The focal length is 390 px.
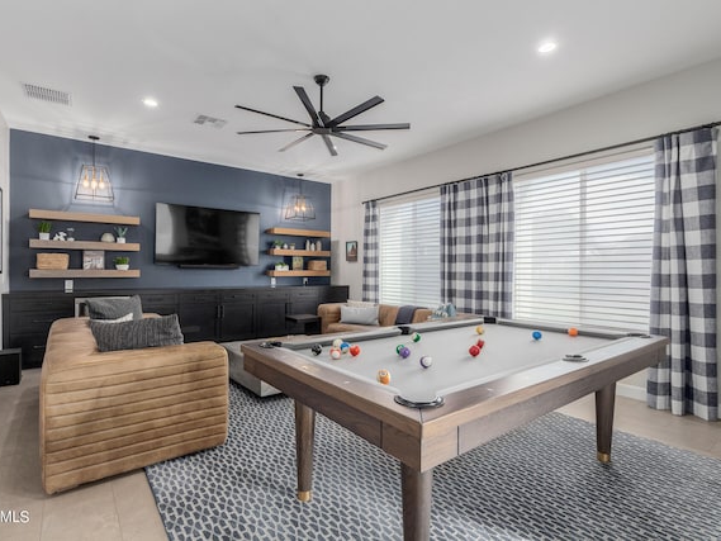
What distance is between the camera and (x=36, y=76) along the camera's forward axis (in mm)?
3276

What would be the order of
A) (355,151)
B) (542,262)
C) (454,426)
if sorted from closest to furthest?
1. (454,426)
2. (542,262)
3. (355,151)

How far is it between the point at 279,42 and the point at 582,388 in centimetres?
289

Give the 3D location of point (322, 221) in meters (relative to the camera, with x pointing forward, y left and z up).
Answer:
(7.20, 0.72, 0.92)

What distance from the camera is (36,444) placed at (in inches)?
96.3

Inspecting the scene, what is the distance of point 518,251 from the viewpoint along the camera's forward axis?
4527mm

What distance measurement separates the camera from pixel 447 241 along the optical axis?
512 cm

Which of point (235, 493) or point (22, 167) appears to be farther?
point (22, 167)

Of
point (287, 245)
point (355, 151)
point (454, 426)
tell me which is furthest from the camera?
point (287, 245)

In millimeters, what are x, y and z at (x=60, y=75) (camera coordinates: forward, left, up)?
(3265, 2604, 1690)

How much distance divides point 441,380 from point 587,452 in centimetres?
162

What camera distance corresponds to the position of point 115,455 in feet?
6.79

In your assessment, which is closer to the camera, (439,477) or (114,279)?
(439,477)

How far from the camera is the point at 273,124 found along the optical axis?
4.41 m

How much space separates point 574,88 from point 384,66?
5.86 ft

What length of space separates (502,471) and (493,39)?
9.49 feet

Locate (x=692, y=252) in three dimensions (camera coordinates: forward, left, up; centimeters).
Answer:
(319, -264, 14)

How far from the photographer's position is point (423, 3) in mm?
2457

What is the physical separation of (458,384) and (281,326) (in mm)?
4935

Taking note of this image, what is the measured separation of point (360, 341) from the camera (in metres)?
2.29

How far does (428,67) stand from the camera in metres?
3.22

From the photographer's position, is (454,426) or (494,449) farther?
(494,449)

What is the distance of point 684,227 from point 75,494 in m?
4.53
